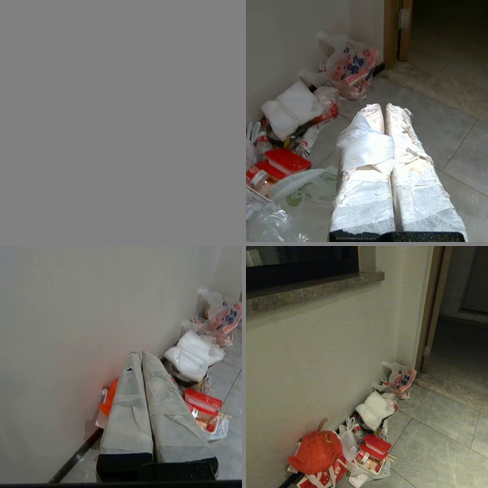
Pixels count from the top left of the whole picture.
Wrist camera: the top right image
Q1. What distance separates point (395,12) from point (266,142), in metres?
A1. about 0.91 metres

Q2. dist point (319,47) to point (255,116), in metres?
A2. about 0.45 metres

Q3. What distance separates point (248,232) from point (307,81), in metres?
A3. about 0.71 metres

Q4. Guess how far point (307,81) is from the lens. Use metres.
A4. about 1.23 metres

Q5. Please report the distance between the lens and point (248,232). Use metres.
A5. about 0.81 metres

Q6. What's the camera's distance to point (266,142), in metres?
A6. about 1.04 metres

